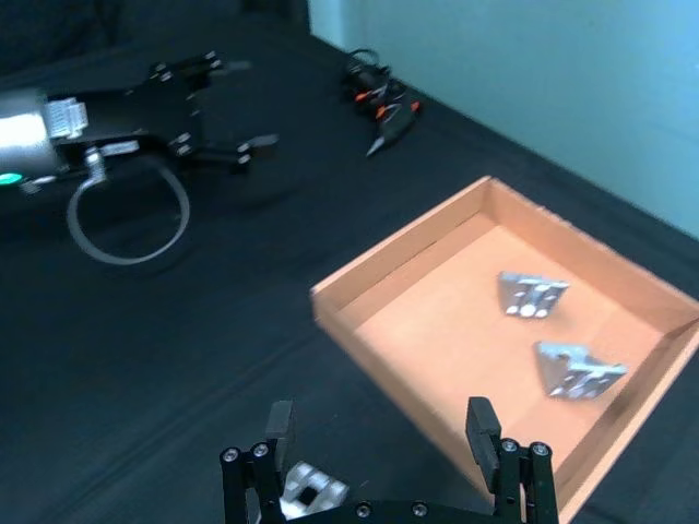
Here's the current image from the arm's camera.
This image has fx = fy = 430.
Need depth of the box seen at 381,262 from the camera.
around 34.4 cm
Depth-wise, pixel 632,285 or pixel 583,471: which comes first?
pixel 583,471
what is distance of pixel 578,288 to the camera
around 35.7 cm
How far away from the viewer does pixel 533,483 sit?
around 12.3 cm
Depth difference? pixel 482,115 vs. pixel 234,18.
around 13.6 cm
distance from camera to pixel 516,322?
around 33.3 cm
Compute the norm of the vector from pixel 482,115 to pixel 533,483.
around 84.1 cm
